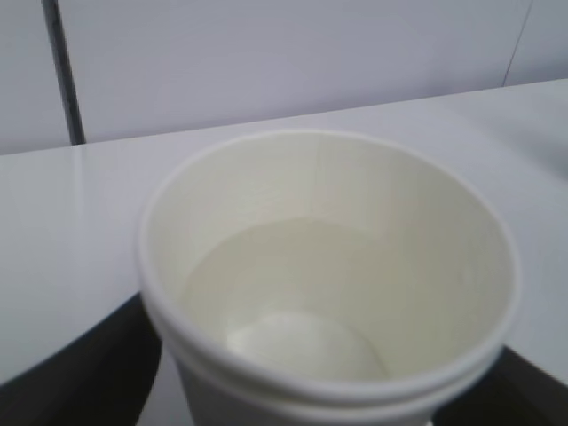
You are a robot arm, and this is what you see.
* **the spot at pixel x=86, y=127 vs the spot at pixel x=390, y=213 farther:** The spot at pixel x=86, y=127.
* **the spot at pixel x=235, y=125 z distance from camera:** 315 mm.
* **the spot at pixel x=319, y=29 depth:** 315 mm.
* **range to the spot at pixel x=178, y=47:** 277 mm.
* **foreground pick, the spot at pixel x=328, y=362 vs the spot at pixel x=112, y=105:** The spot at pixel x=328, y=362.
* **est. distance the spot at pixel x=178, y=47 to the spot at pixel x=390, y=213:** 211 mm.
